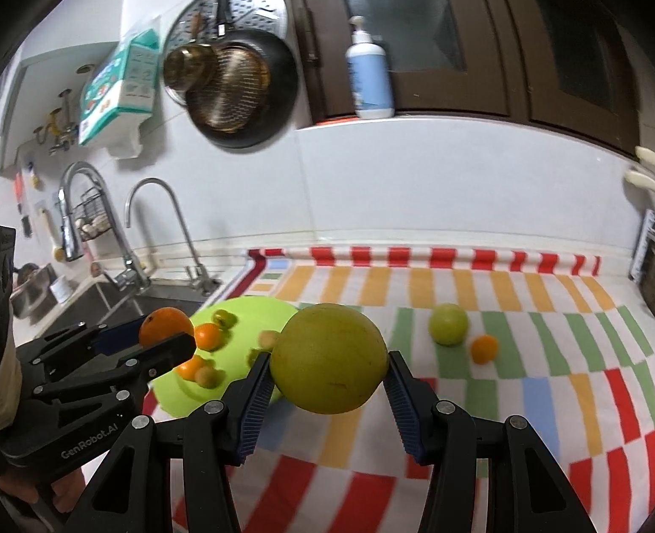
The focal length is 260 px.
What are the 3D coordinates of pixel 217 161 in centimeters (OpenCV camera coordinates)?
(-21.5, -20.9, 45.3)

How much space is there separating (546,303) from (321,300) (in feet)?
1.175

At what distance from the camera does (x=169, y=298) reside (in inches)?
20.37

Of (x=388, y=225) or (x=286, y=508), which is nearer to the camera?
(x=286, y=508)

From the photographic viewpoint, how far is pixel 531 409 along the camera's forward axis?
17.2 centimetres

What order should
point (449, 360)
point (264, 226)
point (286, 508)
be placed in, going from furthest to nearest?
point (264, 226), point (449, 360), point (286, 508)

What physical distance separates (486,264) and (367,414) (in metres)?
0.323

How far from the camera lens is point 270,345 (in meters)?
0.295

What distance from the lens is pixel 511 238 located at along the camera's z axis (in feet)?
1.213

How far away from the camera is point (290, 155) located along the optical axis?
1.366ft

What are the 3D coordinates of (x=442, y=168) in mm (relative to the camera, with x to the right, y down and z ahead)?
(177, -154, 359)

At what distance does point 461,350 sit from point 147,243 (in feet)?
2.609

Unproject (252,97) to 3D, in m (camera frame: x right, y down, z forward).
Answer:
(-0.115, -0.264, 0.332)

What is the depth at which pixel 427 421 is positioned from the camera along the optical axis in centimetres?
6.2

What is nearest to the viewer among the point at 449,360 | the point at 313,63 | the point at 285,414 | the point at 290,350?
the point at 290,350

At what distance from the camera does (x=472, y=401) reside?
20.4cm

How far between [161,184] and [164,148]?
173 mm

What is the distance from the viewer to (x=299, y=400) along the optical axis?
0.303 feet

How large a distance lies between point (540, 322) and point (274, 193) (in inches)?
18.99

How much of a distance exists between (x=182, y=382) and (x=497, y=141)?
55.7cm

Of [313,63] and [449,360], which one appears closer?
[449,360]

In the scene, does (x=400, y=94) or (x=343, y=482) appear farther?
(x=400, y=94)

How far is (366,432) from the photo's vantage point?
201 millimetres
